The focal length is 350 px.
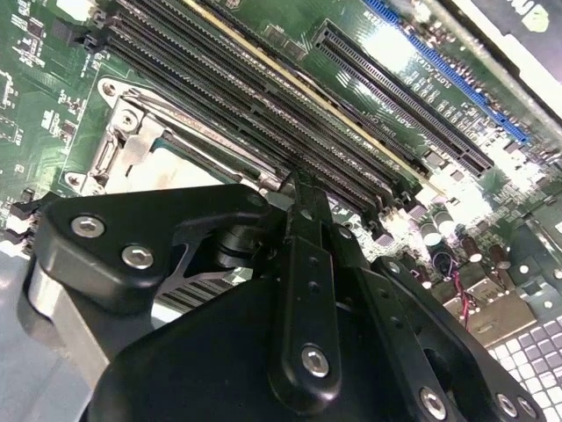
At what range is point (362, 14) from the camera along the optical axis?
12.3cm

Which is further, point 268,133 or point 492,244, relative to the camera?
point 492,244

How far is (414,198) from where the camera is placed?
0.489 ft

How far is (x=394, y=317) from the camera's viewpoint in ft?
0.271

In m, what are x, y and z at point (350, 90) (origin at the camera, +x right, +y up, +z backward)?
(0.028, 0.047, -0.139)

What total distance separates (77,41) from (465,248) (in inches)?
7.50

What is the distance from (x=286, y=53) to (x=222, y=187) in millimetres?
61

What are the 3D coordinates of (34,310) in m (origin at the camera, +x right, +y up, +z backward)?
(-0.053, -0.022, -0.075)

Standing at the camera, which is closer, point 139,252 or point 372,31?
point 139,252

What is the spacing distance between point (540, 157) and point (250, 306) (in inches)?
5.79

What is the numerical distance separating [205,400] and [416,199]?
0.124 m

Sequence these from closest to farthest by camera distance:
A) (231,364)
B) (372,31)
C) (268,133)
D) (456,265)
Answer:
(231,364)
(372,31)
(268,133)
(456,265)

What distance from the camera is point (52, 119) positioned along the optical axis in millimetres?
155

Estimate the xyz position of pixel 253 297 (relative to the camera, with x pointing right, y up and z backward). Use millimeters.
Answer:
(-6, -20, -79)

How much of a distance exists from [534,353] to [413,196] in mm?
89

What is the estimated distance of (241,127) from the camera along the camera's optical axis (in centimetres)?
14.9

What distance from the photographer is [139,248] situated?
0.237 ft

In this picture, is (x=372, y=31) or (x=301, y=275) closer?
(x=301, y=275)

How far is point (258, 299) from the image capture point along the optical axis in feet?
0.260

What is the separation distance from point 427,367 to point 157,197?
0.074 meters

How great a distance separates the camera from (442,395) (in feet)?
0.220

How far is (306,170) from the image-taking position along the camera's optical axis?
0.512 feet

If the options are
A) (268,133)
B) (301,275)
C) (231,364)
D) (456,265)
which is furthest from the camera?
(456,265)
